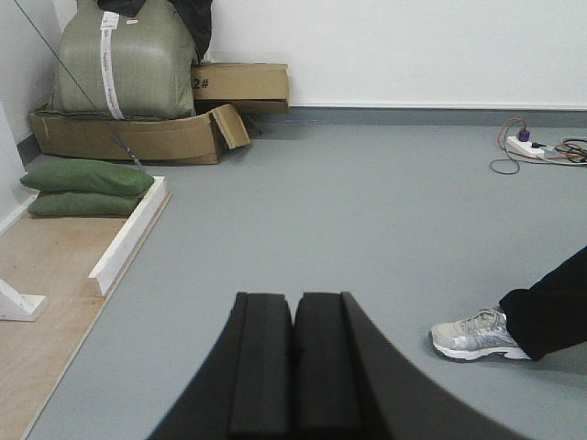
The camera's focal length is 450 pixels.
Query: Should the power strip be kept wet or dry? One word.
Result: Dry
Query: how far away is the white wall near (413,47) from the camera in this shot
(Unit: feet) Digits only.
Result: 7.9
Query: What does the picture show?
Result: A black gripper faces a mostly empty gray floor, with cardboard boxes and green bags on the left, a power strip at the back right, and a person's shoe and dark trouser leg on the right.
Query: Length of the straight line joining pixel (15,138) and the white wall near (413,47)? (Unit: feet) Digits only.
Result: 6.6
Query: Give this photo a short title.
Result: Gray floor with boxes and bags
